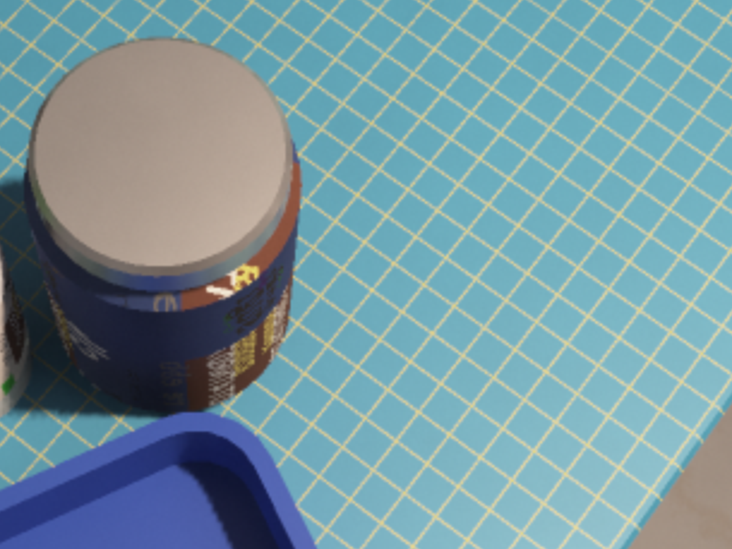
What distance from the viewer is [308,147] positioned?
23.40 inches

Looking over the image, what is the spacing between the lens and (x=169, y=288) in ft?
1.499

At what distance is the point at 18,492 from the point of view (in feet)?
1.655

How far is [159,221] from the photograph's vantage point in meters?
0.451

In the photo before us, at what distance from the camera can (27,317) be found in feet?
1.849

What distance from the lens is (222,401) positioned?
551 millimetres

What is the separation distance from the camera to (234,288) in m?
0.467

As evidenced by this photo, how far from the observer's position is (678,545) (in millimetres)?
1464

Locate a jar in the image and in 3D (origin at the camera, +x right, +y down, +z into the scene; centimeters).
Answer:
[166,221], at (-5.2, -1.4, 45.2)
